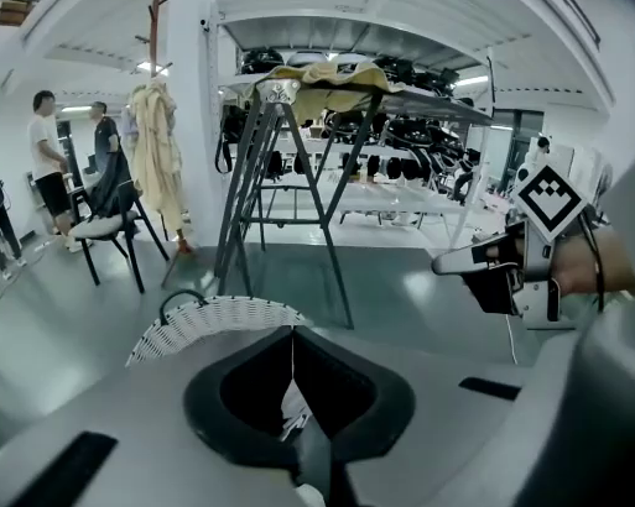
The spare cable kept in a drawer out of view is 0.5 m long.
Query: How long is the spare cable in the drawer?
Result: The spare cable is 0.5 m long.
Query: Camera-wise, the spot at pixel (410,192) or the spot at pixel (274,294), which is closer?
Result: The spot at pixel (274,294) sits closer.
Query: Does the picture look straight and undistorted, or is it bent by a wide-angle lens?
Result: It's visibly bent by a wide-angle lens, with curved lines towards the edges.
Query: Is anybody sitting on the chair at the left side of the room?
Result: No, nobody is sitting on that chair.
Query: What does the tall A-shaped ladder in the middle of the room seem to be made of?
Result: Metal
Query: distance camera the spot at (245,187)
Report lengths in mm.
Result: The spot at (245,187) sits about 435 mm away.
